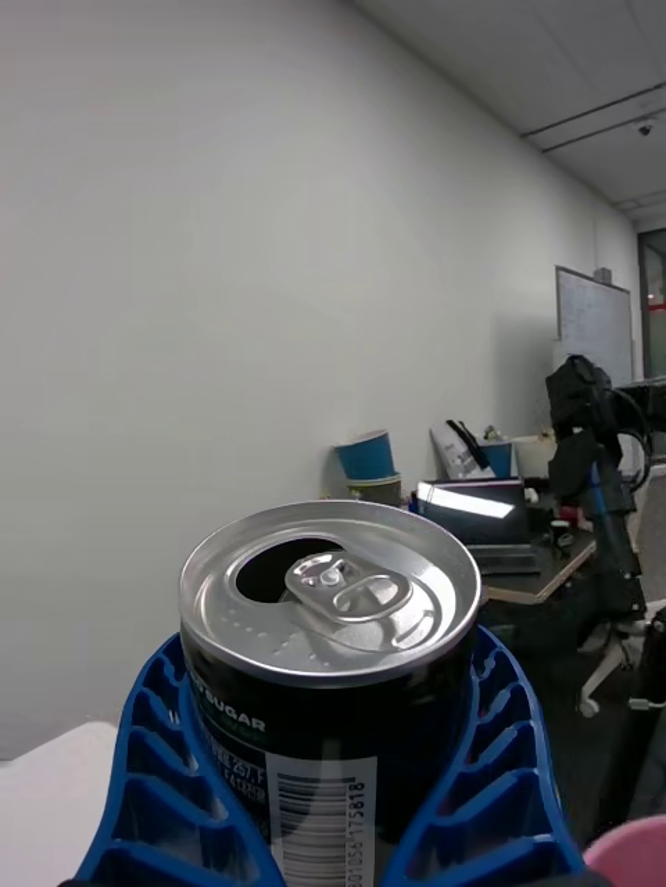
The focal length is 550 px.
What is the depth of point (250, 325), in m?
1.719
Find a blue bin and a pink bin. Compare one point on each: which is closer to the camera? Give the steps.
Blue bin: at (368, 458), depth ≈ 192.6 cm
Pink bin: at (638, 851), depth ≈ 26.6 cm
Compare the depths: 26.6 < 192.6
Closer to the camera: pink bin
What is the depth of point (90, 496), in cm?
133.2
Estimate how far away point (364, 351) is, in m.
2.146
